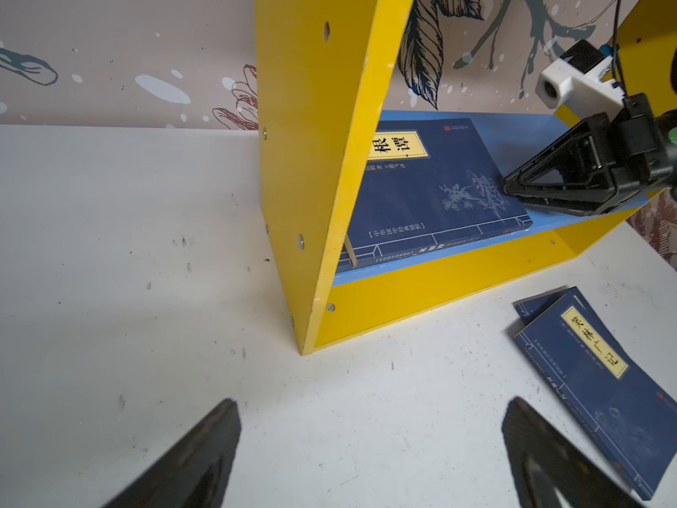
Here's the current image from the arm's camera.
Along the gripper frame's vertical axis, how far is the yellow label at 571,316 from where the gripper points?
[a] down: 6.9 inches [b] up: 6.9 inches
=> a
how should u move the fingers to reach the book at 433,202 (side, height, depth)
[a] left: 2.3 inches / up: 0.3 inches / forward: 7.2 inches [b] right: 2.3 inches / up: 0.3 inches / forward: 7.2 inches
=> b
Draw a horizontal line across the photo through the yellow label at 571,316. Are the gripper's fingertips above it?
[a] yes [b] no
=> b
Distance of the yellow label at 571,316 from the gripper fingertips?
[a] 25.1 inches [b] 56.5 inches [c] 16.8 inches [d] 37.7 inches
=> c
